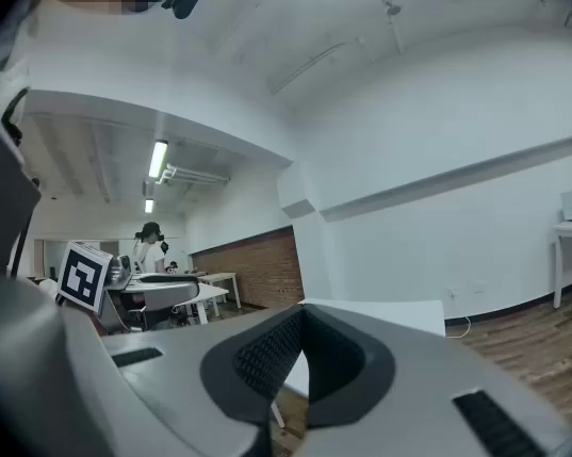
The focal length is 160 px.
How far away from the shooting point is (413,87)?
0.853m

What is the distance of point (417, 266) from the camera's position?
110.5 centimetres

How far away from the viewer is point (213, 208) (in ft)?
9.985

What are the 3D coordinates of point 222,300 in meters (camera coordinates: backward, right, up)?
(-3.023, -1.290, -1.436)

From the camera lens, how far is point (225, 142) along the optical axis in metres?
1.164

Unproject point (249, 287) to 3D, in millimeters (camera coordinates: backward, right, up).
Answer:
(-2545, -597, -947)

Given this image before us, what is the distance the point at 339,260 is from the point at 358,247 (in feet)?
0.804

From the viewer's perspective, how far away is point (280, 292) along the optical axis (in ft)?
6.906

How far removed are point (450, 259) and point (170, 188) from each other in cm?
447.1

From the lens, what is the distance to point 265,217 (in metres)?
2.095

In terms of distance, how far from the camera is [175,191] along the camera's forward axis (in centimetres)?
317.7

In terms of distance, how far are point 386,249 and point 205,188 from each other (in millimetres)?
3465

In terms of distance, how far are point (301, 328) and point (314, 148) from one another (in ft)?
5.641

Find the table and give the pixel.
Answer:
(376,310)

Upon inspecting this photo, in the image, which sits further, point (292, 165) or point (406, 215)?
point (292, 165)

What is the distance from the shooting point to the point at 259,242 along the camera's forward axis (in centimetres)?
231.7

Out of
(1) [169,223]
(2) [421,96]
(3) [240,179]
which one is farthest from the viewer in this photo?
(1) [169,223]

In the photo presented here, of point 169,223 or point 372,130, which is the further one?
point 169,223
